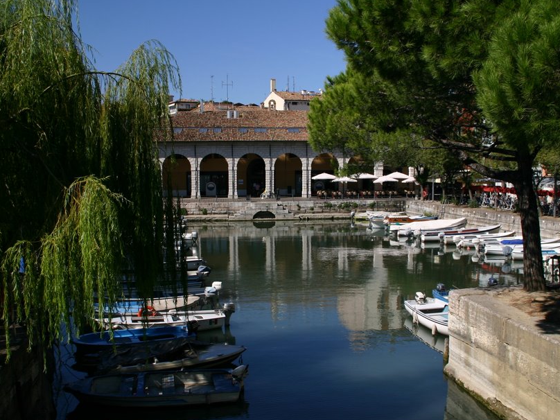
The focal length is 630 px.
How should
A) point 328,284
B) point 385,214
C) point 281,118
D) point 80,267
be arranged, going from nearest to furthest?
1. point 80,267
2. point 328,284
3. point 385,214
4. point 281,118

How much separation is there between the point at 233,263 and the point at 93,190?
2019cm

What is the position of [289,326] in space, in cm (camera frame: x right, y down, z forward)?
(24, 304, 1629)

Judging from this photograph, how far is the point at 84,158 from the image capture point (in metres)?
8.58

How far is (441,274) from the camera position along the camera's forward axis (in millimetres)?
23405

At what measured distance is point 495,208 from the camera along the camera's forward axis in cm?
3598

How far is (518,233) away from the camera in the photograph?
30279mm

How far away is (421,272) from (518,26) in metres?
17.1

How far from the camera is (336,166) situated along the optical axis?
4827 centimetres

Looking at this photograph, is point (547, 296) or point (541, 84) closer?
point (541, 84)

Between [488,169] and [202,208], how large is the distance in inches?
1314

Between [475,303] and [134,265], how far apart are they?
235 inches

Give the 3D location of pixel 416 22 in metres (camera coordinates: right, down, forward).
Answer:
(2.45, -3.37, 11.24)

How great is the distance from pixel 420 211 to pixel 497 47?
118 ft

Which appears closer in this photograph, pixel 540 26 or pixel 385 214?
pixel 540 26

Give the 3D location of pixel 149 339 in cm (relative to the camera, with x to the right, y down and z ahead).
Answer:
(-280, 278, 1343)

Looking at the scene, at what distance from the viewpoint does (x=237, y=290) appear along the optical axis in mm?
21121

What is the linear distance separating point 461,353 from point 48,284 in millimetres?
7622

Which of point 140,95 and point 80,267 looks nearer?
point 80,267

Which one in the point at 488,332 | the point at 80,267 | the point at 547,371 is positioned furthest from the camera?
the point at 488,332

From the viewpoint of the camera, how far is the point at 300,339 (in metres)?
15.2

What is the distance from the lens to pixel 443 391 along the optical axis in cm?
1166

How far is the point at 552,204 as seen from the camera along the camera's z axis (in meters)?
32.0
